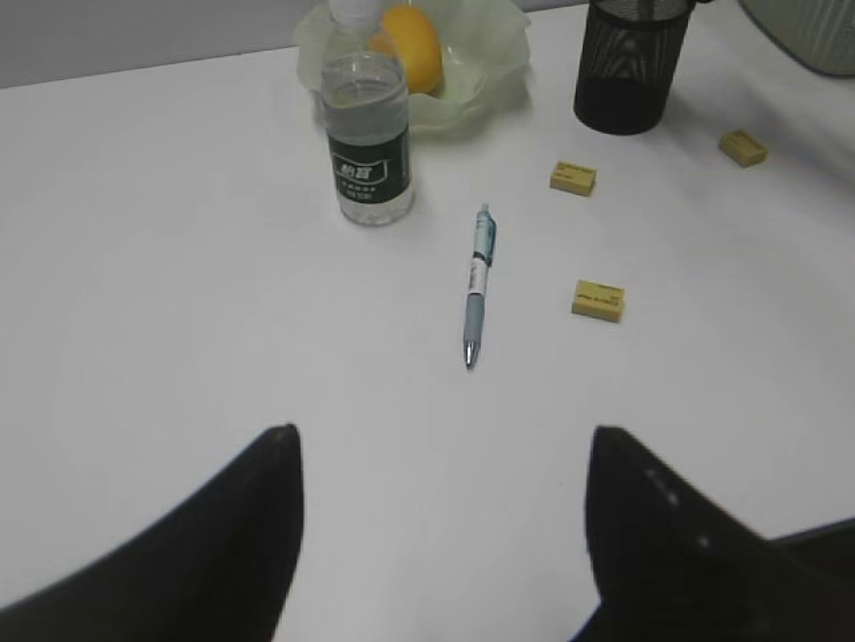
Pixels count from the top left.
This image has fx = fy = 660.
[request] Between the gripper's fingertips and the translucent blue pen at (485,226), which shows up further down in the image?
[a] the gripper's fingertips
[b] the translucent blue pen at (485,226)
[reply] a
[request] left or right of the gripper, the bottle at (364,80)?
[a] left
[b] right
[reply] a
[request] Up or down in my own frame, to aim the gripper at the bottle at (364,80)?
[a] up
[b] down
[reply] a
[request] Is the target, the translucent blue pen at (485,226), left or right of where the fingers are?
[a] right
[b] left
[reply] a
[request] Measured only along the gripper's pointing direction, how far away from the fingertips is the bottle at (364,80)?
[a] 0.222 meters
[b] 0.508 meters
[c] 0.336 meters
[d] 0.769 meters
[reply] c
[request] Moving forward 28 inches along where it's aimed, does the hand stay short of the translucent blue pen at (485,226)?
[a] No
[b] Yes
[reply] a
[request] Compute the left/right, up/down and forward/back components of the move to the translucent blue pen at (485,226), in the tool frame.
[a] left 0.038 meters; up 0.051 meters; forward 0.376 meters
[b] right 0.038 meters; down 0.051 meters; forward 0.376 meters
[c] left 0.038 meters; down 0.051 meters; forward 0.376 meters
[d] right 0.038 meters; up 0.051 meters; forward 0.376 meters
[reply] b
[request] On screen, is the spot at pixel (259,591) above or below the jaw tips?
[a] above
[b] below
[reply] b
